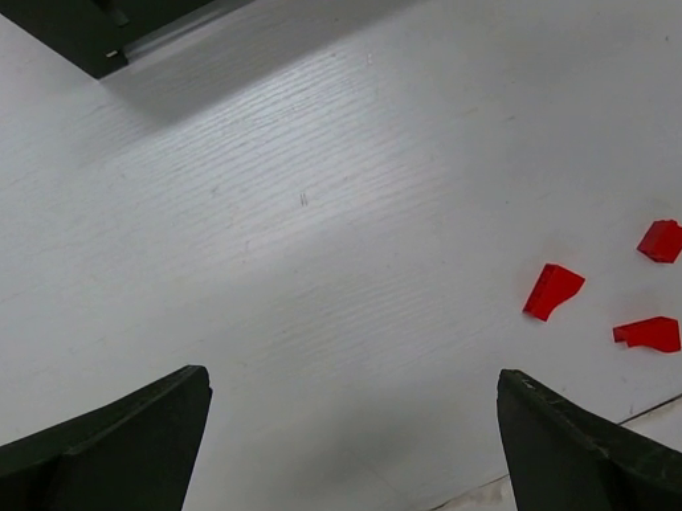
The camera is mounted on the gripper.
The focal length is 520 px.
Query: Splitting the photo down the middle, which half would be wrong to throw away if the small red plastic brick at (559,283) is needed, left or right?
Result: Right.
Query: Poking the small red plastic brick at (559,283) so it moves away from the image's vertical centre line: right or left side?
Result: Left.
